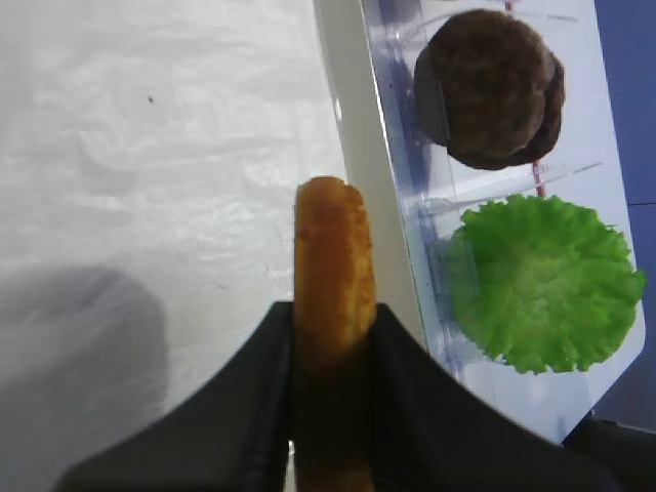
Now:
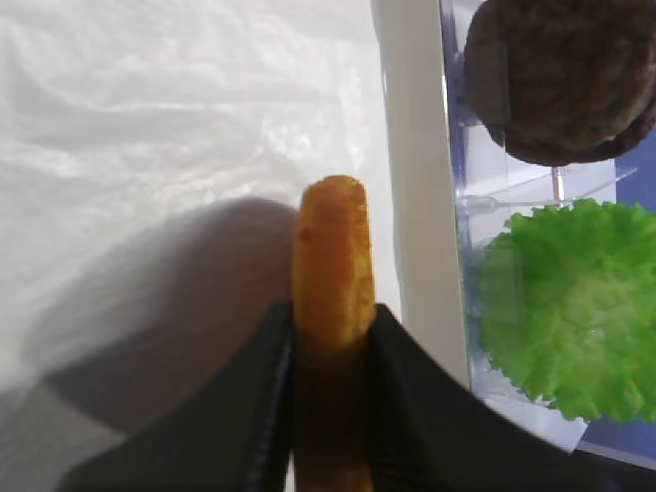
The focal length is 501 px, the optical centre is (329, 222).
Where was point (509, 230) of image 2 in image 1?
[464, 223]
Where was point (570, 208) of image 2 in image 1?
[504, 203]
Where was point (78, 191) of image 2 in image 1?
[123, 219]
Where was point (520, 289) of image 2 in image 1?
[475, 270]
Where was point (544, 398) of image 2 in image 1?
[503, 357]
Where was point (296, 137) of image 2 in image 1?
[268, 171]
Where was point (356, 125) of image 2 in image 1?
[316, 157]
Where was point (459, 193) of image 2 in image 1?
[423, 197]
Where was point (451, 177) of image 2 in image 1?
[394, 188]
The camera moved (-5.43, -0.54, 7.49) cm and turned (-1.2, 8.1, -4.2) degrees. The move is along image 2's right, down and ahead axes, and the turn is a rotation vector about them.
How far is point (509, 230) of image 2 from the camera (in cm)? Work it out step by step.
In image 1: (464, 223)
Lens distortion: small
With the camera's turn undone = (464, 223) rotated by (1.2, -8.1, 4.2) degrees = (390, 220)
Disparity in x = 390 − 509 = -119 px
Pixels from centre = 390 − 329 = 61 px
Depth = (focal length × move right − pixels from centre × move ahead) / disparity = (501 × (-5.43) − 61 × 7.49) / (-119) = (-2720.43 − 456.89) / (-119) = -3177.32 / (-119) = 26.7 cm
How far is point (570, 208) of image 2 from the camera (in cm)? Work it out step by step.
In image 1: (504, 203)
Lens distortion: small
With the camera's turn undone = (504, 203) rotated by (1.2, -8.1, 4.2) degrees = (429, 203)
Disparity in x = 429 − 570 = -141 px
Pixels from centre = 429 − 329 = 100 px
Depth = (focal length × move right − pixels from centre × move ahead) / disparity = (501 × (-5.43) − 100 × 7.49) / (-141) = (-2720.43 − 749) / (-141) = -3469.43 / (-141) = 24.6 cm
